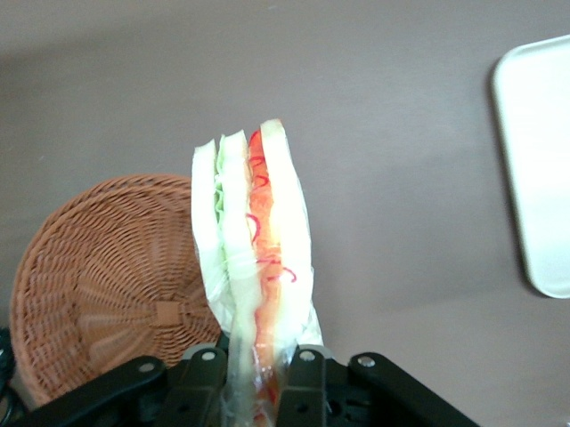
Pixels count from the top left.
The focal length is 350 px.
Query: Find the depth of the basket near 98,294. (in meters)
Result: ~0.373 meters.
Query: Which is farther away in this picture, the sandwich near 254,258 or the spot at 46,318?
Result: The spot at 46,318.
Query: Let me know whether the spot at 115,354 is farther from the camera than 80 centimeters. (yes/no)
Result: No.
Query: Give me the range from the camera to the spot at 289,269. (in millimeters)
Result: ~134 millimeters.
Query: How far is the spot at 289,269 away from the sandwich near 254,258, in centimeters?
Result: ~1.4 centimeters.
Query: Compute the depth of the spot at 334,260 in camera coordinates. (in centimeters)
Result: ~37.7 centimeters.
